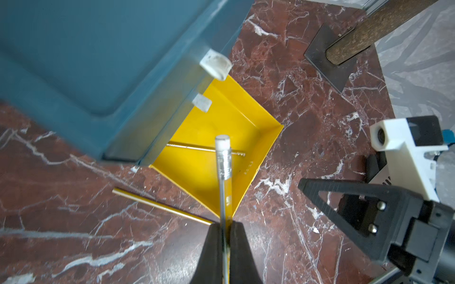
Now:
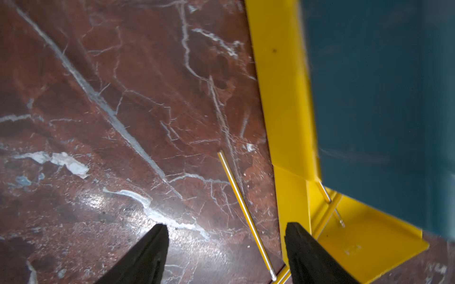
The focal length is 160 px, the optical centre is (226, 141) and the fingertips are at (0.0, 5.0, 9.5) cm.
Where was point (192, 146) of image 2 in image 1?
[92, 202]
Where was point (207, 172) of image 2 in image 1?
[117, 208]
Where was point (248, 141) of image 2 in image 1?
[130, 166]
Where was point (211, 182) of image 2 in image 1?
[125, 211]
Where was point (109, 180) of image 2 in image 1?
[52, 268]
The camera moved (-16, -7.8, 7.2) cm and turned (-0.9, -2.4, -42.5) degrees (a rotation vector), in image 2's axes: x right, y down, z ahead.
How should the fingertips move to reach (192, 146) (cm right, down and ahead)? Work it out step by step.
In image 1: (92, 202)
Lens distortion: small
With the camera's turn undone = (92, 202) rotated by (0.9, 2.4, 42.5) degrees = (98, 97)
Parallax in x = 98 − 192 = -94 px
Pixels from centre = 98 − 226 = -128 px
Depth = (focal length × move right − pixels from centre × move ahead) ÷ parallax = (160 × (-16) − (-128) × 7.2) ÷ (-94) = (-2560 − (-921.6)) ÷ (-94) = -1638.4 ÷ (-94) = 17.4 cm
Right of the camera = (x − centre x) × depth ÷ focal length = (192 − 226) × 17.4 ÷ 160 = -3.7 cm
Down from the camera = (y − centre y) × depth ÷ focal length = (146 − 141) × 17.4 ÷ 160 = 0.5 cm
Offset = (right, down, depth) − fingertips = (-3.7, 0.5, 17.4) − (0.0, 5.0, 9.5) = (-3.7, -4.5, 7.9) cm
Would the fingertips close on that exact spot? no
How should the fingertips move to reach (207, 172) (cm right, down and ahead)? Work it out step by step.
In image 1: (117, 208)
Lens distortion: small
With the camera's turn undone = (117, 208) rotated by (0.9, 2.4, 42.5) degrees = (111, 118)
Parallax in x = 111 − 207 = -96 px
Pixels from centre = 111 − 226 = -115 px
Depth = (focal length × move right − pixels from centre × move ahead) ÷ parallax = (160 × (-16) − (-115) × 7.2) ÷ (-96) = (-2560 − (-828)) ÷ (-96) = -1732 ÷ (-96) = 18.0 cm
Right of the camera ≈ -2.2 cm
Down from the camera ≈ 3.3 cm
Offset = (right, down, depth) − fingertips = (-2.2, 3.3, 18.0) − (0.0, 5.0, 9.5) = (-2.2, -1.7, 8.5) cm
Would the fingertips close on that exact spot? no
